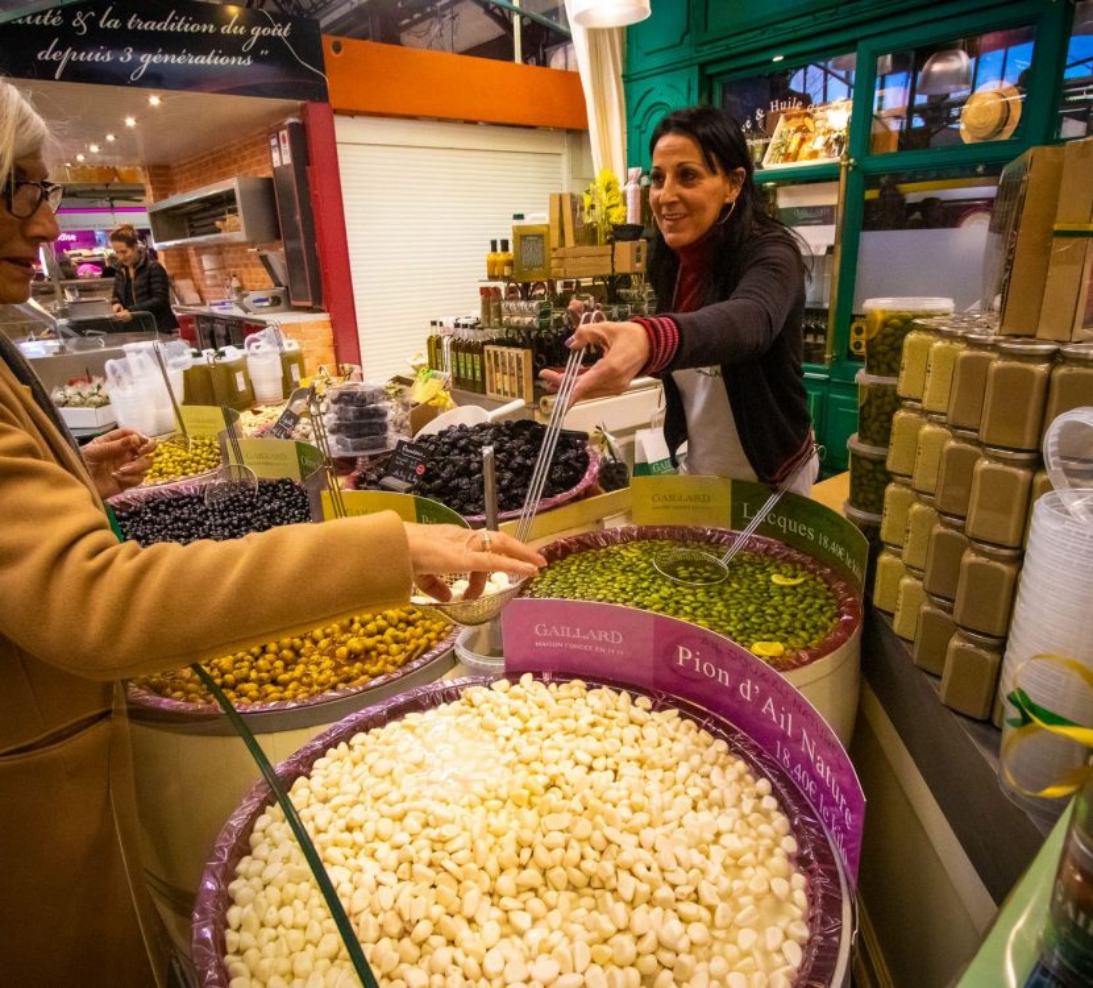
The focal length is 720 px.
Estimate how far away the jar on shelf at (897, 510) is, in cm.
109.6
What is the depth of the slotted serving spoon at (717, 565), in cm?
148.8
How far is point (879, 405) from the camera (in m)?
1.19
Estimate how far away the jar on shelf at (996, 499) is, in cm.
82.7
